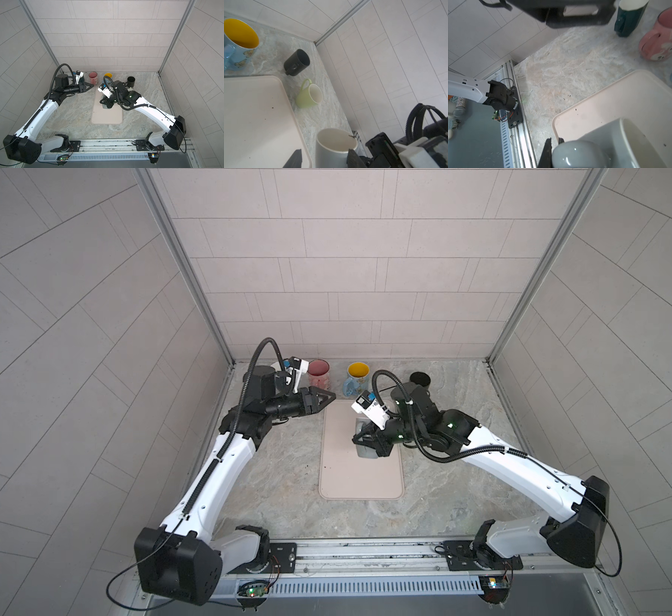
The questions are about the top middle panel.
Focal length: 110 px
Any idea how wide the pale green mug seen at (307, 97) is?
~10.2cm
